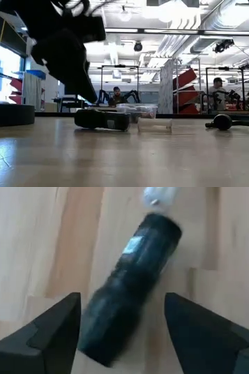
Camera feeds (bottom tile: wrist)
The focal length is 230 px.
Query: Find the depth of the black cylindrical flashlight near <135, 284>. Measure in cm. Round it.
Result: 12 cm
